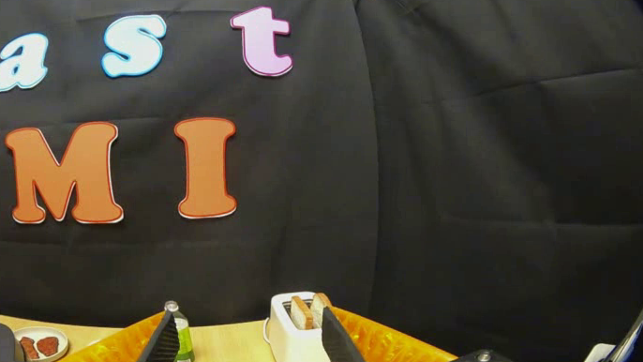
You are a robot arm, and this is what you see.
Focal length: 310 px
If you stretched a string from the spot at pixel (393, 290) straight to the spot at pixel (428, 22), how long would it be (millimetres)? Digits only.
955
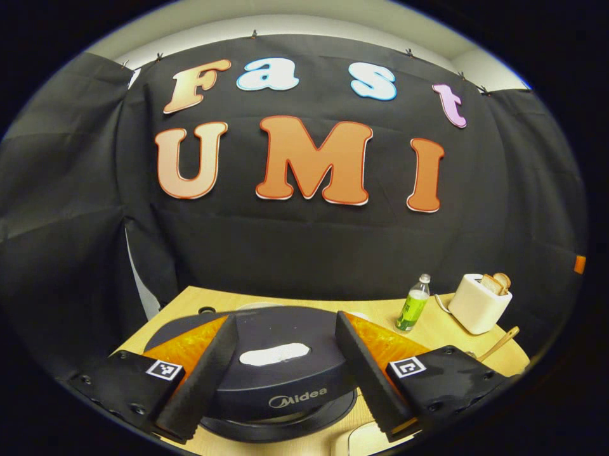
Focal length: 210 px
If you stretched a string from the spot at pixel (263, 180) straight to the spot at pixel (452, 220), how long would it be (millimetres)? Digits only.
728
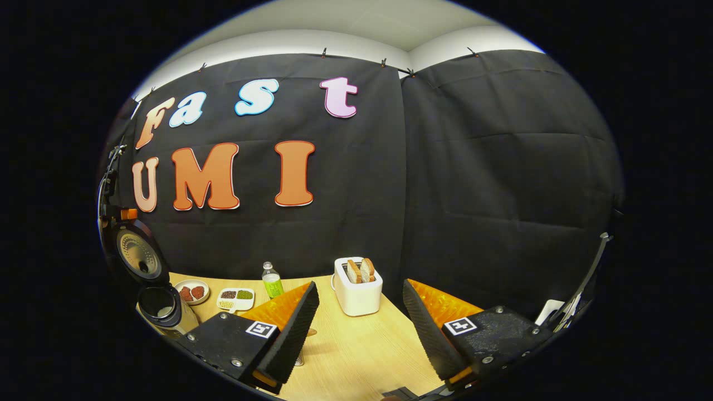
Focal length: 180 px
If you stretched a string from the bottle at pixel (272, 281) straight to the toaster at pixel (357, 293), how long would it be (millimetres)? Digits only.
281
